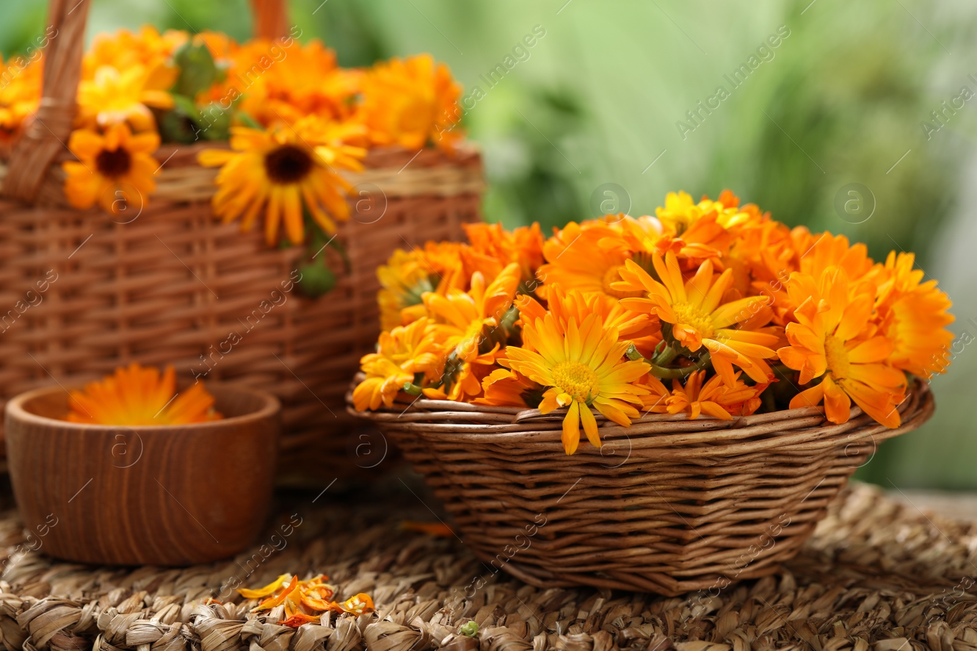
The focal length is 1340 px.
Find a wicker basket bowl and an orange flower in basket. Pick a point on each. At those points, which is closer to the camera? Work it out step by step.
Wicker basket bowl: pixel (635, 489), depth ≈ 46.8 cm
Orange flower in basket: pixel (283, 177), depth ≈ 57.1 cm
Compare the depths: 46.8 < 57.1
Closer to the camera: wicker basket bowl
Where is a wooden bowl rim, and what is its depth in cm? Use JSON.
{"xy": [94, 428], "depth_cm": 51.2}
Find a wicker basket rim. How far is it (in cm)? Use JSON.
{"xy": [644, 428], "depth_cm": 44.8}
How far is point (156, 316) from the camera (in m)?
0.580
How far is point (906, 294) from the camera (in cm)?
49.6
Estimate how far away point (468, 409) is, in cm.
47.0
